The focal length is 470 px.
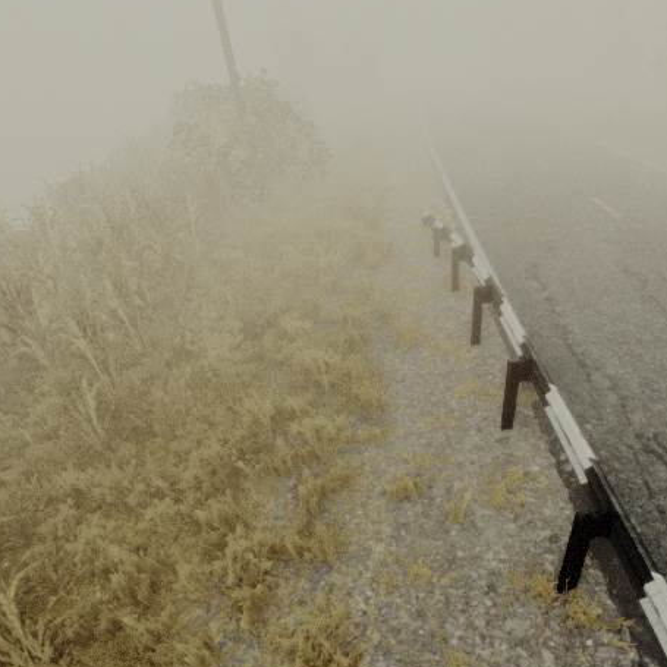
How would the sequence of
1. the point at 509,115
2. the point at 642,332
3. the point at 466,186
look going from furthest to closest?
the point at 509,115 → the point at 466,186 → the point at 642,332

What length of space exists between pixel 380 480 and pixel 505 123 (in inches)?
1062

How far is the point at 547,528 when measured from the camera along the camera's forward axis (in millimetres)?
4168

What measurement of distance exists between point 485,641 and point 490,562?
0.69m

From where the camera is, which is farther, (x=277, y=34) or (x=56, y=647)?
(x=277, y=34)

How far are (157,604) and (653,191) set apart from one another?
590 inches

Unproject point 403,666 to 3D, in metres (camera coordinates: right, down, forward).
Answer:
(0.54, 2.51, 3.36)

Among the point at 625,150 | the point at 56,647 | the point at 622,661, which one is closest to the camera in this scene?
the point at 622,661

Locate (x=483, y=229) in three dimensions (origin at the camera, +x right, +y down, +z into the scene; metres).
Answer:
(3.70, -2.53, 11.29)

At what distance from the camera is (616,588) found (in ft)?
11.5

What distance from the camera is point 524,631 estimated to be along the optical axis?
135 inches

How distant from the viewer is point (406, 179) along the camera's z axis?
17.4 metres

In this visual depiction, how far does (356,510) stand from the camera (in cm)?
467

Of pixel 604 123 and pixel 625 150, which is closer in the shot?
pixel 625 150

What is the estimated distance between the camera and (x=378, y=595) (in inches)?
152

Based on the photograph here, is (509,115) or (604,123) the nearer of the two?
(604,123)

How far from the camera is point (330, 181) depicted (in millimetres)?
16534

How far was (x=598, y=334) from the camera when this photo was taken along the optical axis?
21.6 feet

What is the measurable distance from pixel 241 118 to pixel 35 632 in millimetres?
14806

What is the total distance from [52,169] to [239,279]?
23.3 m

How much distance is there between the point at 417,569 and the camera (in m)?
3.87
